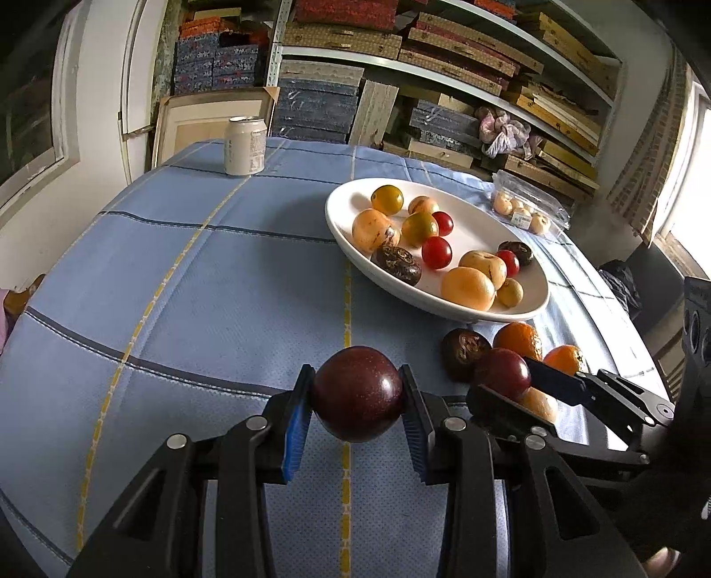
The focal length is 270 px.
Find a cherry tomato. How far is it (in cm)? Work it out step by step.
Pixel: (435, 249)
Endpoints: (437, 236), (437, 269)
Size in the image = 269 − 236 = 33 px
Physical size ≈ 3.1 cm
Depth = focal length × physical size ÷ size in the image = 270 × 3.1 ÷ 33 = 25.4 cm
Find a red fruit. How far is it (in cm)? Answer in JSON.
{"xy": [502, 370], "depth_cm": 14.4}
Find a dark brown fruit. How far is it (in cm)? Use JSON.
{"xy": [356, 392], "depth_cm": 9.2}
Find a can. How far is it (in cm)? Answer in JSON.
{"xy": [245, 135], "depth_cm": 30.5}
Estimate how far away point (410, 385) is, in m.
0.102
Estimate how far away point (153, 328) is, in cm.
15.8
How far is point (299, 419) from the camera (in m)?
0.087
